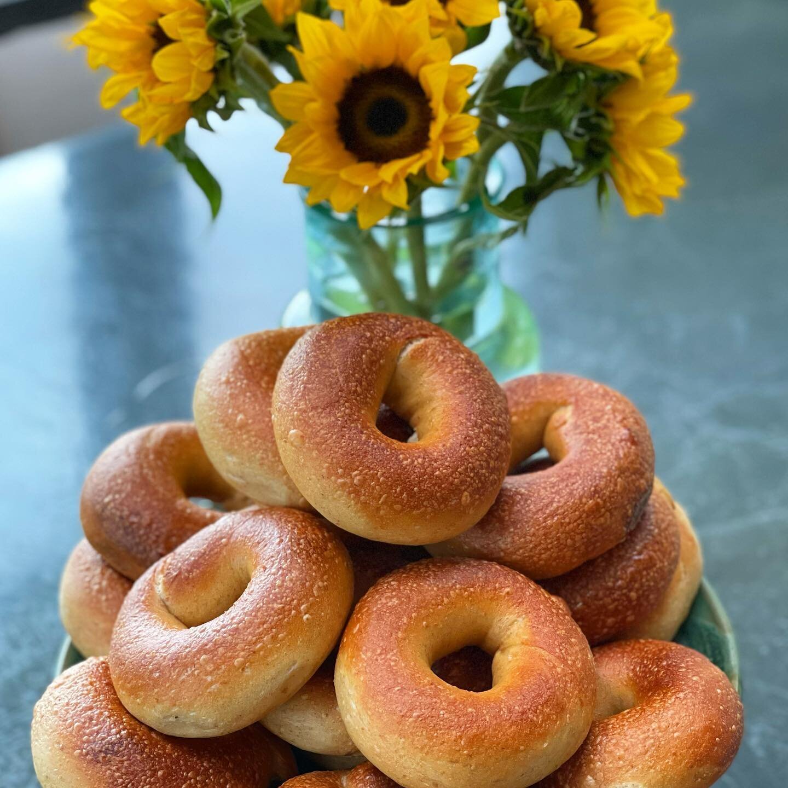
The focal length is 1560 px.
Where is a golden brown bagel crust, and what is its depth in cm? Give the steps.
Pixel: (230, 621)
Opposite edges: (128, 709), (334, 537)
Size in pixels = √((334 - 128)² + (709 - 537)²) = 268 px
True size ≈ 11.8 cm
Distance from the camera = focal length · true size / size in pixels = 1560 · 11.8 / 268 = 68.7 cm
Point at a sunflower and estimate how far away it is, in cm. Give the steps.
Pixel: (646, 134)
Opposite edges: (638, 215), (653, 54)
Size in pixels = √((653 - 638)² + (215 - 54)²) = 162 px
True size ≈ 8.2 cm
Distance from the camera = focal length · true size / size in pixels = 1560 · 8.2 / 162 = 79.0 cm
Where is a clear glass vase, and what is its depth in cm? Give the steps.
Pixel: (422, 276)
Opposite edges: (308, 240), (528, 309)
Size in pixels = √((528 - 308)² + (309 - 240)²) = 231 px
True size ≈ 13.2 cm
Distance from the camera = focal length · true size / size in pixels = 1560 · 13.2 / 231 = 89.1 cm
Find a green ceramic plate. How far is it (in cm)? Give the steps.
Pixel: (693, 632)
Opposite edges: (59, 655), (730, 632)
Size in pixels = √((730 - 59)² + (655 - 632)²) = 671 px
True size ≈ 33.0 cm
Distance from the camera = focal length · true size / size in pixels = 1560 · 33.0 / 671 = 76.7 cm
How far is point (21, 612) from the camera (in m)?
0.930
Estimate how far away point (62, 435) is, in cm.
104.7
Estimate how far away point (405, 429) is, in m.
0.756
